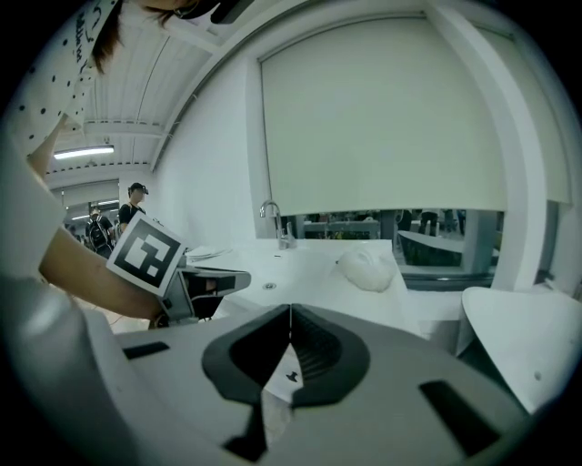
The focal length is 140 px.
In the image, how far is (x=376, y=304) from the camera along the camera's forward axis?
24.6 centimetres

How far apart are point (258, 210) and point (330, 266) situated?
24.80 inches

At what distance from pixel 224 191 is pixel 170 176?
5.917ft

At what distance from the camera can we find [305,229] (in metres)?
1.466

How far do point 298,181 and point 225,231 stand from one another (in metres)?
0.725

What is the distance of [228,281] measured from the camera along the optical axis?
0.177m

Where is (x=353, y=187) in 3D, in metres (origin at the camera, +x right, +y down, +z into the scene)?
(0.343, -0.253, 0.705)

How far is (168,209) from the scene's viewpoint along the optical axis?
202.2 centimetres

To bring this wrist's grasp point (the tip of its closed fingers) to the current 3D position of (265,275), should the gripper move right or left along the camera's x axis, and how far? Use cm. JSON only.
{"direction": "left", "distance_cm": 13.0}

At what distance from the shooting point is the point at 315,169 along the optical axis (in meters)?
0.796

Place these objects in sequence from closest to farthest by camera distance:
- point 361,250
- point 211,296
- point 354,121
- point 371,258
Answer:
point 211,296 < point 371,258 < point 361,250 < point 354,121

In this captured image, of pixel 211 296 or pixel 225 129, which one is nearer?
pixel 211 296

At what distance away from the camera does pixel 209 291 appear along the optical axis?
0.156m

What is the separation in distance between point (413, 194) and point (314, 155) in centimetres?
60.2

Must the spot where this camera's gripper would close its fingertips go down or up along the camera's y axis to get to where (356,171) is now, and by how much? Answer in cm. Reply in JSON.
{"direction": "up", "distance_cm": 38.9}

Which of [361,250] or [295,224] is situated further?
[295,224]

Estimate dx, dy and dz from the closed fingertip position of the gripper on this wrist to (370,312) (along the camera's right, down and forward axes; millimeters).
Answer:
(161, 104, 118)

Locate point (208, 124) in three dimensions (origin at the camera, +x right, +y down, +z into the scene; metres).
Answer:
(-0.808, -1.056, 1.008)

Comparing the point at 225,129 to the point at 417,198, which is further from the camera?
the point at 225,129

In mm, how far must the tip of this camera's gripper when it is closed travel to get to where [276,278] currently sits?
565

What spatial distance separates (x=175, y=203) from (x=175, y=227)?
42.7cm

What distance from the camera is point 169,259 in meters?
0.108

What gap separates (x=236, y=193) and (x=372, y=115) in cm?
98.8

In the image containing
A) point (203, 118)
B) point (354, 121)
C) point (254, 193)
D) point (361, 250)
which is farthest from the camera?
point (203, 118)

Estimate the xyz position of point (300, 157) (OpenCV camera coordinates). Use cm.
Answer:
(5.8, -49.1, 82.5)

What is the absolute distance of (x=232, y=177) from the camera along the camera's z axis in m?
0.926

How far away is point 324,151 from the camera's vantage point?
0.742 meters
